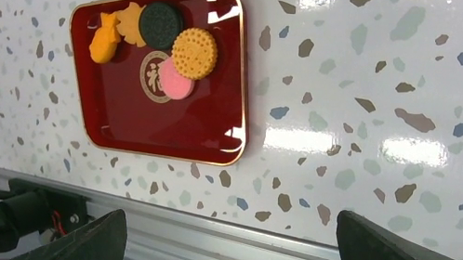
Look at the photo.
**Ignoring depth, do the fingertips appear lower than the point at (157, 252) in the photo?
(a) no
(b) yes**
(a) no

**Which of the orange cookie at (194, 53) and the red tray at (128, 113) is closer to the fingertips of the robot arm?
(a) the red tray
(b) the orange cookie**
(b) the orange cookie

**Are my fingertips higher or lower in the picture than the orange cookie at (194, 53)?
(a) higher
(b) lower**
(b) lower

